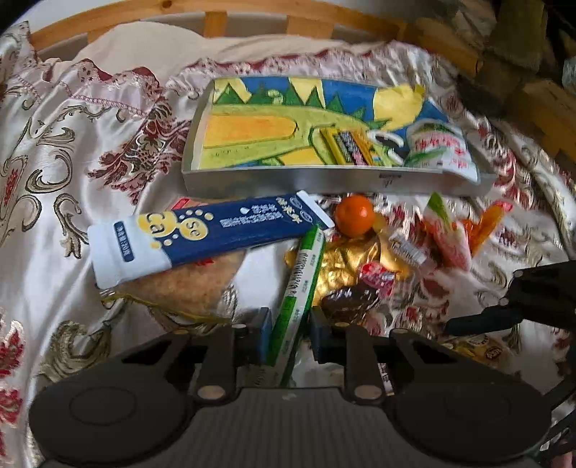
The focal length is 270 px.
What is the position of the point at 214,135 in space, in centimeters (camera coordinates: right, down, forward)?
(-9.1, -13.7, 29.2)

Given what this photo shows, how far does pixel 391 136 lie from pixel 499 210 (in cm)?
18.2

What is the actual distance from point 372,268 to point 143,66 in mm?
434

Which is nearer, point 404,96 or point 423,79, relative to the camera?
point 404,96

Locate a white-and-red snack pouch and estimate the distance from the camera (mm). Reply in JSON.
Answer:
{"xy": [443, 147], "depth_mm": 250}

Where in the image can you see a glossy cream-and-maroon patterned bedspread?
[54, 201]

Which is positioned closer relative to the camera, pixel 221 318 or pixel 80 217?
pixel 221 318

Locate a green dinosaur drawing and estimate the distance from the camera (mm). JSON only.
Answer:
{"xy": [265, 145], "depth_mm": 286}

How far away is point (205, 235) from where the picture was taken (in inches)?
5.87

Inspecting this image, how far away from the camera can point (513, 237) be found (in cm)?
24.5

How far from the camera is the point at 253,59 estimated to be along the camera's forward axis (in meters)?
0.41

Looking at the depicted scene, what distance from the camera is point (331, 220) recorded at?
22.1 centimetres

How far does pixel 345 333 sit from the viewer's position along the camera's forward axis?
0.318 ft

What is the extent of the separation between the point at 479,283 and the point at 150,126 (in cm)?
39.5

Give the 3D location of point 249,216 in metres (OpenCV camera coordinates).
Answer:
(-0.027, -0.023, 0.176)

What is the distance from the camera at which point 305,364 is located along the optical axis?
6.24 inches

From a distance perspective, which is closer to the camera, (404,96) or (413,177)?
(413,177)

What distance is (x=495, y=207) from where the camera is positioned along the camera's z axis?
21.6 centimetres

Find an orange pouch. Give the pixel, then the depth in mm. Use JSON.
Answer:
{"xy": [484, 225], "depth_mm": 221}

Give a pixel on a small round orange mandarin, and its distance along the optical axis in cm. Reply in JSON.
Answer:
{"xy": [354, 215], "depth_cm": 20.8}

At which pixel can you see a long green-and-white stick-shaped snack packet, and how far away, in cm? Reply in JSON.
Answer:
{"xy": [297, 288], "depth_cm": 16.8}

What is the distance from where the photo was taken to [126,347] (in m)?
0.13

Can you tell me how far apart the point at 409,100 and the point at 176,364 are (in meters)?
0.49
